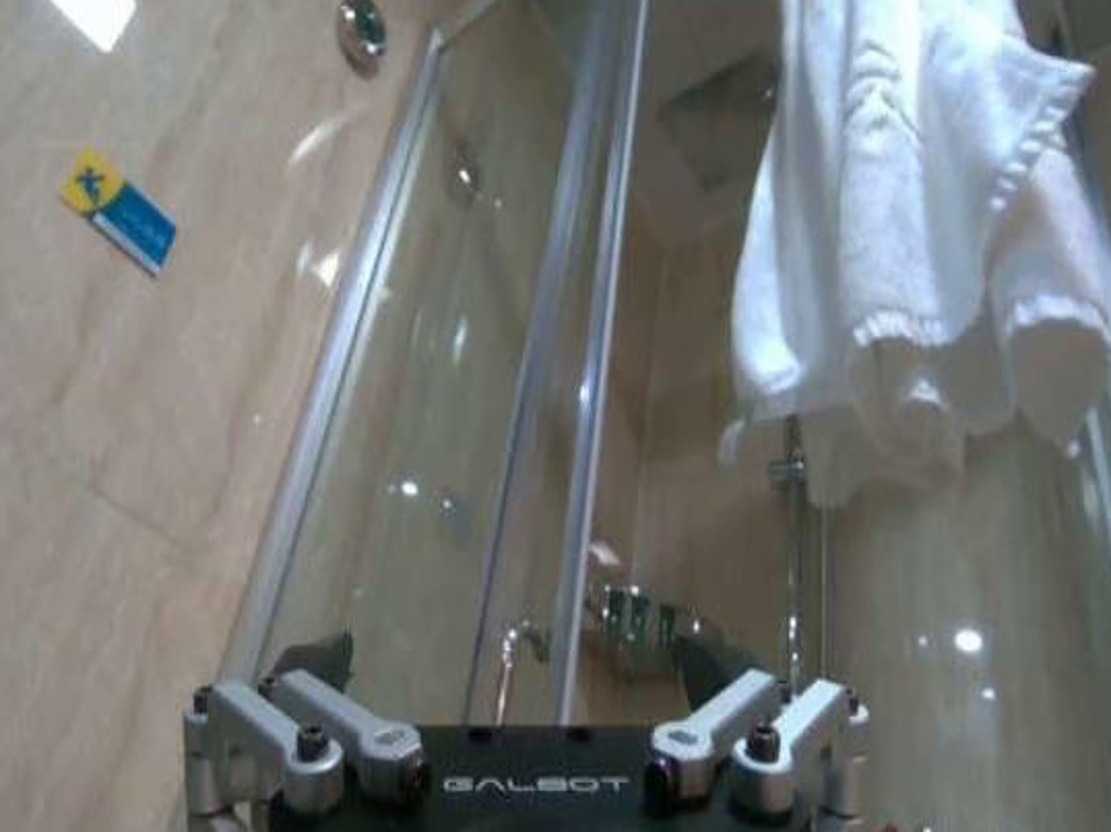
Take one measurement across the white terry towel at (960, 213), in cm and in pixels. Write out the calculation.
Physical size ≈ 29.9 cm
Endpoints: (750, 213), (1091, 213)
Size in the image = 1091 − 750 = 341 px
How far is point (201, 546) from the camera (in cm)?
80.3
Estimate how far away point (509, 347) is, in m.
0.787
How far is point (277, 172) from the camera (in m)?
0.952
